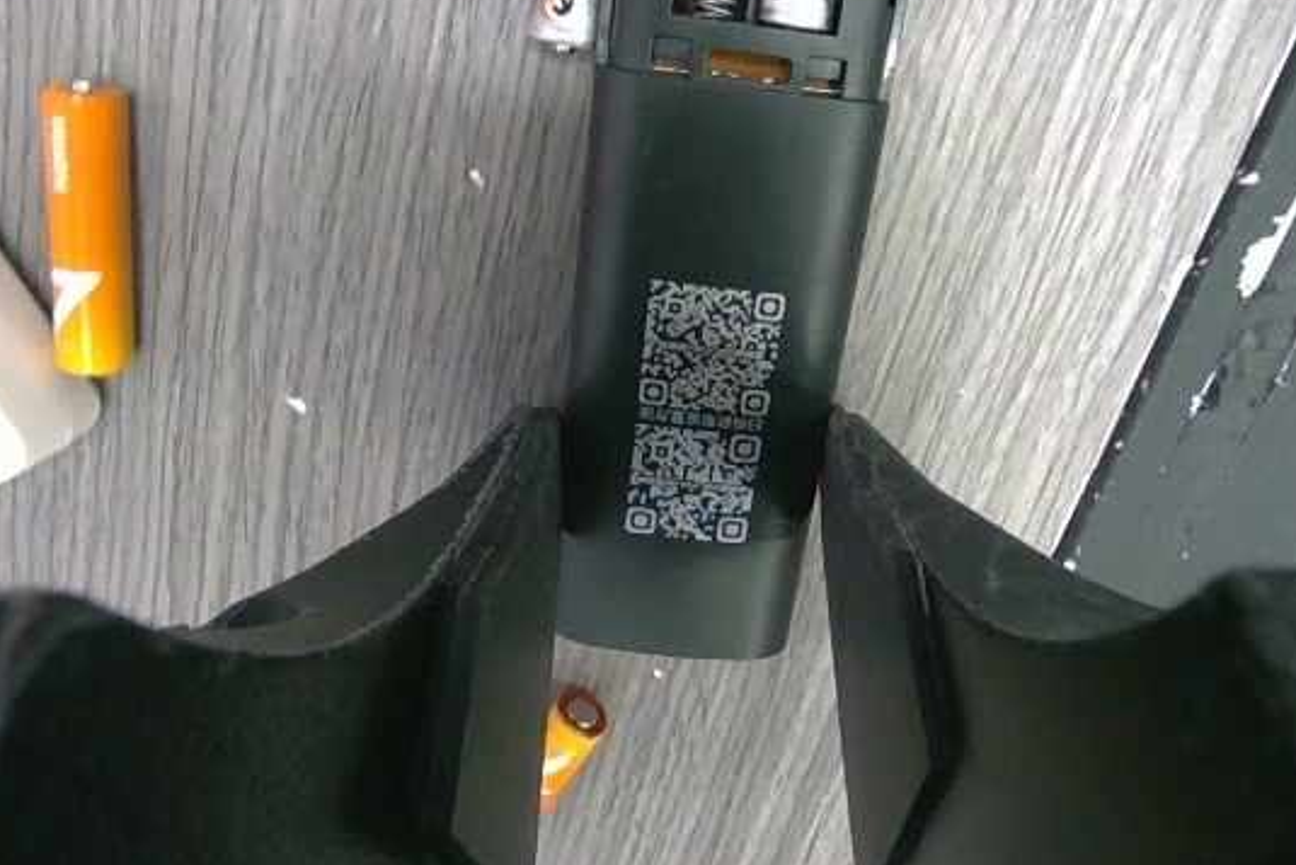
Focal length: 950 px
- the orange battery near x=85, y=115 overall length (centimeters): 4.4
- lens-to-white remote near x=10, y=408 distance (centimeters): 13.6
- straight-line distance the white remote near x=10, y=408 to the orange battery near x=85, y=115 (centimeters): 4.4
